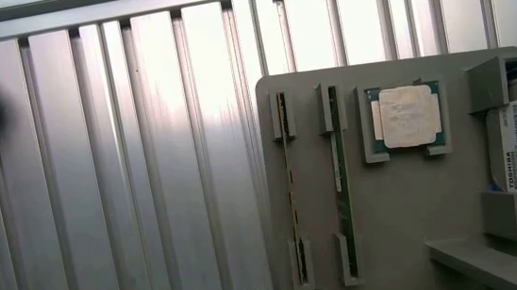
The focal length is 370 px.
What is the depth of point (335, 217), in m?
0.281
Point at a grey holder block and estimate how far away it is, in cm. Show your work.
Location: (501, 208)
Opposite edges: (503, 191), (508, 238)
Size in the image = √((508 − 503)² + (238 − 191)²) = 47 px
Real size ≈ 3.4 cm
Depth = focal length × real size ÷ size in the image = 370 × 3.4 ÷ 47 = 26.8 cm
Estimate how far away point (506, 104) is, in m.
0.248
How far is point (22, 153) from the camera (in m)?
0.288
